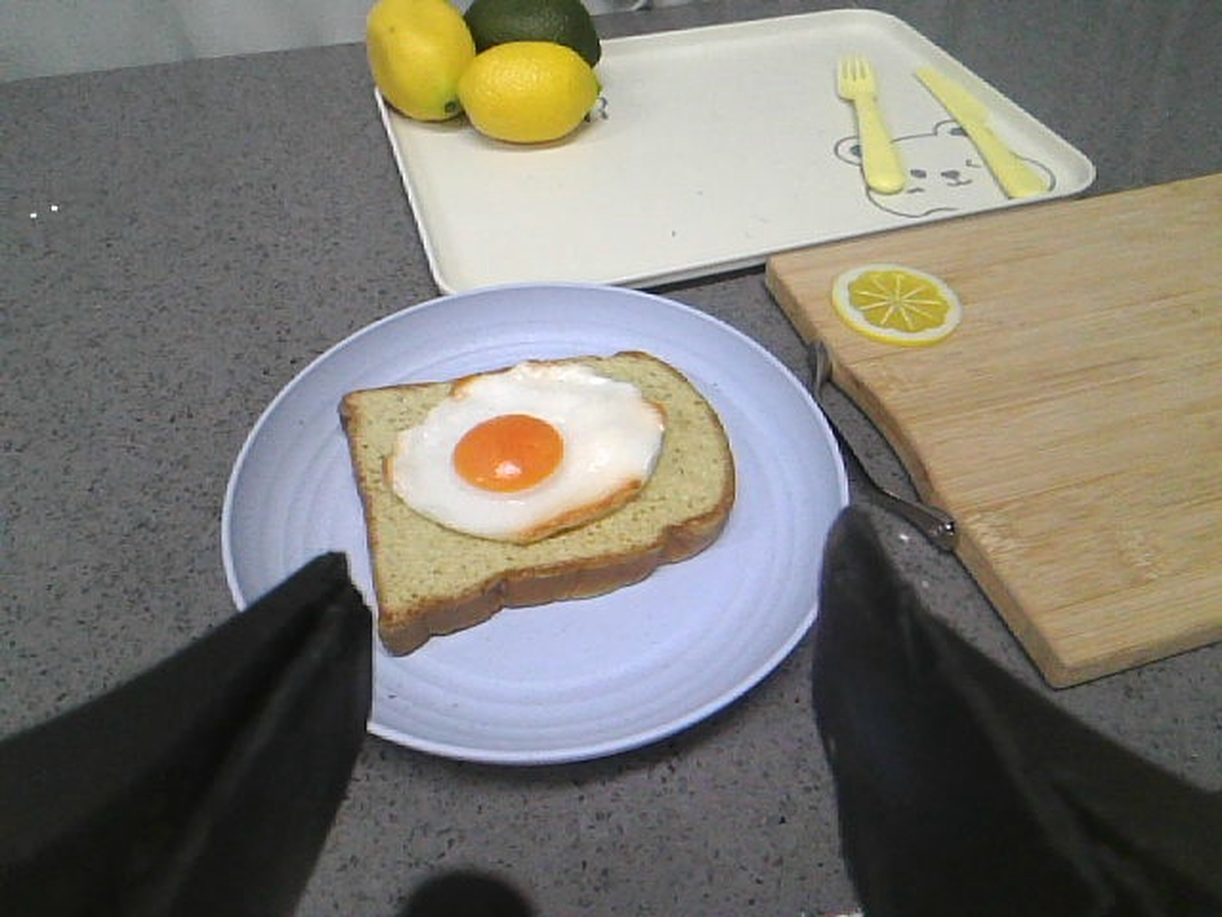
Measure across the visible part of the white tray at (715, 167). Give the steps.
Physical size ~ 37.7 cm
Edges: (413, 208), (992, 88)
Apparent size = sqrt((992 - 413)**2 + (208 - 88)**2) = 591 px
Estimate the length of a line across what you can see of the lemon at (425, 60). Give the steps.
Physical size ~ 6.3 cm
Edges: (369, 60), (470, 60)
Apparent size = 470 - 369 = 101 px
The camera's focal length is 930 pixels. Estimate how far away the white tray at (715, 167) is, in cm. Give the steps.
Depth = focal length * physical size / apparent size = 930 * 37.7 / 591 = 59.3 cm
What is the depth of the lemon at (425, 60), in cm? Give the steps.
Depth = focal length * physical size / apparent size = 930 * 6.3 / 101 = 58.0 cm
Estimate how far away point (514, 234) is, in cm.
50.5
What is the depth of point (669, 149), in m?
0.57
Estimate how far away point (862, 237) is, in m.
0.48
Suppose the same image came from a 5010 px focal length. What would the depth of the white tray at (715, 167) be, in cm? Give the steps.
Depth = focal length * physical size / apparent size = 5010 * 37.7 / 591 = 319.6 cm
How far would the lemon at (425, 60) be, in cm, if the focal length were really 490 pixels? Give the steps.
Depth = focal length * physical size / apparent size = 490 * 6.3 / 101 = 30.6 cm
